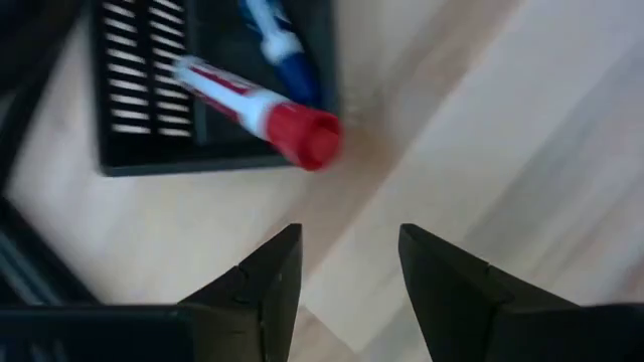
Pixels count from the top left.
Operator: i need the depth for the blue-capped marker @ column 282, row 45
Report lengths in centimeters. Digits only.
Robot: 14.8
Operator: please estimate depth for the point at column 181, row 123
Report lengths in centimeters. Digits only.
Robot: 17.4
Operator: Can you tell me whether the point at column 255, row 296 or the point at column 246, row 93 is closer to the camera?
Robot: point at column 255, row 296
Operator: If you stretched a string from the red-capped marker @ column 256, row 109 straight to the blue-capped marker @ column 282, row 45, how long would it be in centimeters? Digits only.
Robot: 5.2
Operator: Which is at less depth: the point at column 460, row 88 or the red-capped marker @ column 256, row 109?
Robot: red-capped marker @ column 256, row 109
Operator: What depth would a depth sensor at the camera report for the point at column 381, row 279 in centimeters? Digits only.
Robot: 16.0
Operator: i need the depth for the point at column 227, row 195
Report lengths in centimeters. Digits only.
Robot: 18.5
